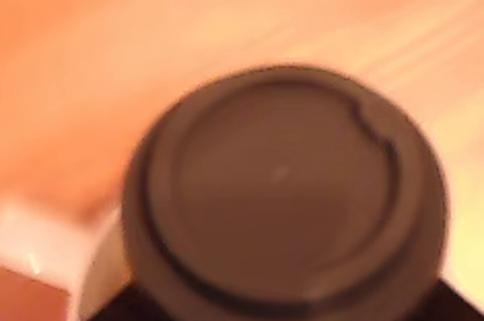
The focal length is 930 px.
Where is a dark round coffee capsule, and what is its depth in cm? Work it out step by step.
Position in the image: (285, 200)
Edge pixels: (124, 214), (445, 214)
Size in pixels = 445 - 124 = 321 px
True size ≈ 3.1 cm
Distance = focal length × true size / size in pixels = 930 × 3.1 / 321 = 9.0 cm
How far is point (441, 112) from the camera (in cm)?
29.1
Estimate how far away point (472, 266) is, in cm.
27.6
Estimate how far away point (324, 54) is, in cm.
29.5
